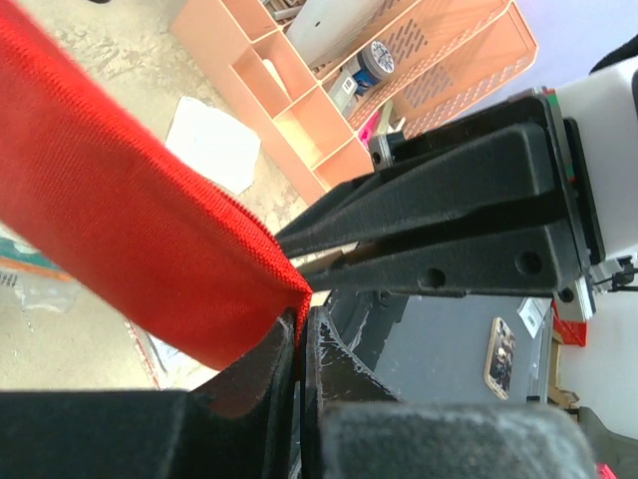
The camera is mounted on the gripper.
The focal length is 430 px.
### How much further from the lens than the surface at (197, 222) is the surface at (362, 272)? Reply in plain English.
Depth difference is 0.9 inches.

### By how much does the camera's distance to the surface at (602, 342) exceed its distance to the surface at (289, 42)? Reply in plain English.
About 91.2 inches further away.

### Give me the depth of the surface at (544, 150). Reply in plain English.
It's about 5.1 inches away.

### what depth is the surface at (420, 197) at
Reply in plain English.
It's roughly 5.8 inches from the lens.

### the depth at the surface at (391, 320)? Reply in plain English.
About 24.9 inches.

